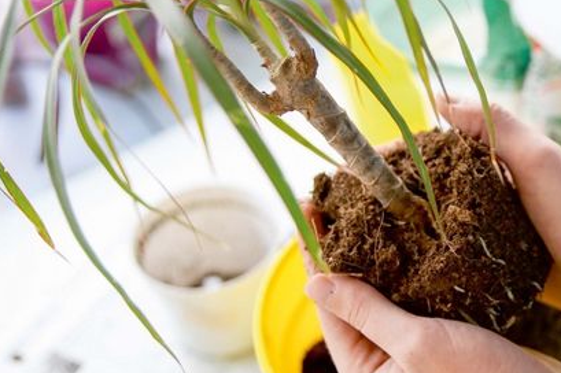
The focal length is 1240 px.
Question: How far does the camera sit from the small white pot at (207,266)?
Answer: Roughly 80 centimetres from the viewpoint.

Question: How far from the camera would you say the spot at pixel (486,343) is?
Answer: 61 centimetres from the camera.

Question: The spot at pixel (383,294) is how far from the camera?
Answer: That's 63 centimetres.

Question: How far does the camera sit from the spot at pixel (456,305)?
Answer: Somewhere near 62 centimetres.

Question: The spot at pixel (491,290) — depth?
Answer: About 62 centimetres from the camera.

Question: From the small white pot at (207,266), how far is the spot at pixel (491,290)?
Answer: Best guess: 25 centimetres.

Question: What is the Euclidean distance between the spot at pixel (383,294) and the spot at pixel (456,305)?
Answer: The distance is about 4 centimetres.

